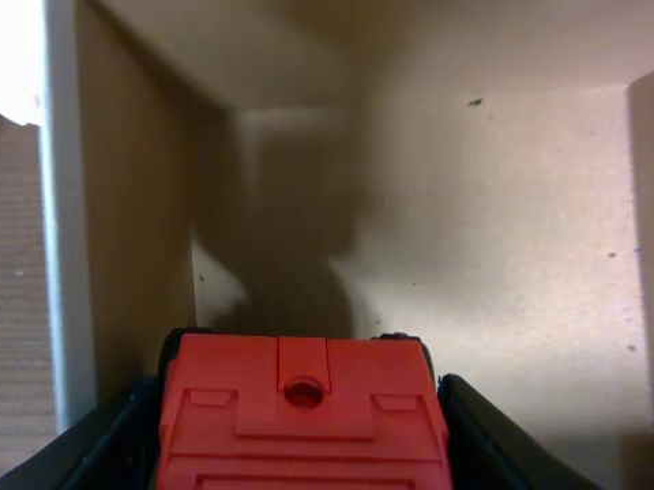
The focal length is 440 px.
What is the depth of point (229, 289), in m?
0.18
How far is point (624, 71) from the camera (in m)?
0.17
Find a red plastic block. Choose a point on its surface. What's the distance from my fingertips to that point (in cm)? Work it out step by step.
Where the fingertips would meet: at (283, 402), depth ≈ 9.5 cm
Red plastic block: at (299, 413), depth ≈ 7.3 cm
Ahead = object depth − fingertip depth = 7.3 − 9.5 = -2.2 cm
Right of the fingertips ≈ 0.3 cm
Down from the fingertips ≈ -0.6 cm
Distance = √(ahead² + right² + down²) = √((-2.2)² + 0.3² + (-0.6)²) = 2.3 cm
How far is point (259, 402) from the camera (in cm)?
7.4
